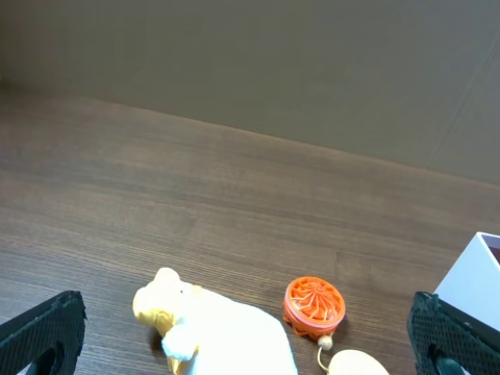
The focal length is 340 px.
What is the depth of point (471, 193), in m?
0.57
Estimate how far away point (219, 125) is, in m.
0.62
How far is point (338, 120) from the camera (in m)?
0.59
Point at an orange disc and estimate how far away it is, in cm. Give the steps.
Location: (314, 303)
Endpoints: (284, 299), (343, 316)
Span in the image = sqrt((343 - 284)^2 + (316 - 299)^2) = 61 px
Real span ≈ 5.0 cm
Distance = focal length * real span / span in the image = 340 * 5.0 / 61 = 27.9 cm
